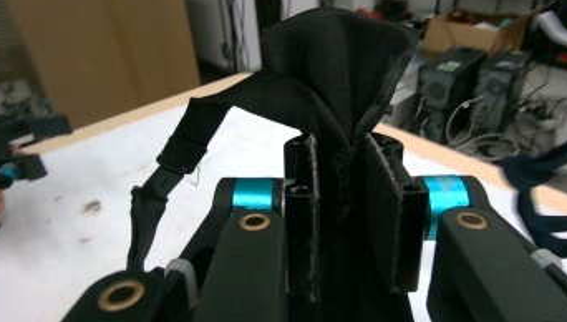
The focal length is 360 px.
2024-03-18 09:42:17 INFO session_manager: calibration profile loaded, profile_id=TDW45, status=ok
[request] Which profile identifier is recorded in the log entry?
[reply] TDW45
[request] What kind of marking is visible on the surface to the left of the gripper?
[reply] Small, dark smudges
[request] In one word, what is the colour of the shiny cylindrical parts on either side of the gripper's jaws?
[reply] Blue
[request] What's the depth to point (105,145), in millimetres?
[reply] 545mm
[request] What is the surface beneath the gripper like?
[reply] A white tabletop with a light wooden edge
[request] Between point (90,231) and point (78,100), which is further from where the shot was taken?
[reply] point (78,100)
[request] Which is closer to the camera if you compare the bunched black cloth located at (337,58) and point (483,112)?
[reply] the bunched black cloth located at (337,58)
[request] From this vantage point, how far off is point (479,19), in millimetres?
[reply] 2500mm
